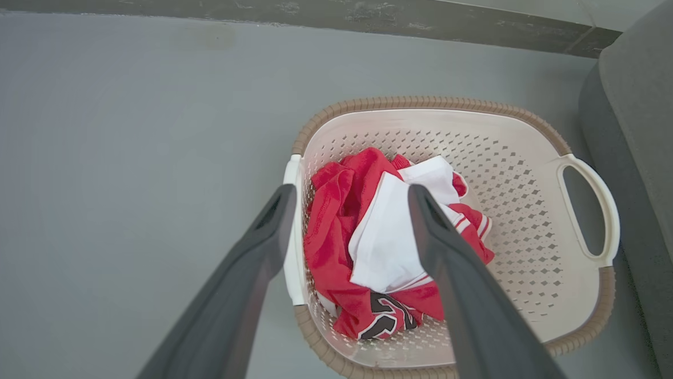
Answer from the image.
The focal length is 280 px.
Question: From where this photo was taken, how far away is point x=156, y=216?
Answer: 335 millimetres

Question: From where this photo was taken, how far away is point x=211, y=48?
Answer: 414 millimetres

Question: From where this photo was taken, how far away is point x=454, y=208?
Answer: 337 millimetres

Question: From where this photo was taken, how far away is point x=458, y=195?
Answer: 358 millimetres

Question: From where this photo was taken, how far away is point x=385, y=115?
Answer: 284 millimetres

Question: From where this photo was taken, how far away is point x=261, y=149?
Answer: 380 millimetres

